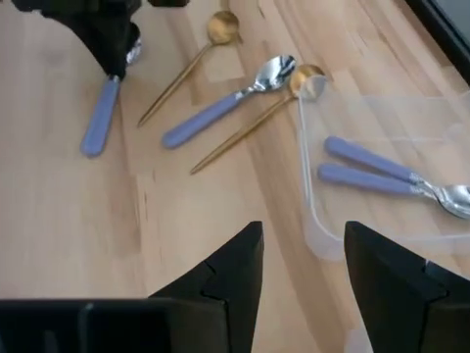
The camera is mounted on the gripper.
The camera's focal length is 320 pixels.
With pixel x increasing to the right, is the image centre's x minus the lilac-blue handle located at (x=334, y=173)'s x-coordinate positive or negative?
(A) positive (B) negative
B
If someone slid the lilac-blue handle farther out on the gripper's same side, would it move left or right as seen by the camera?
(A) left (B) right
B
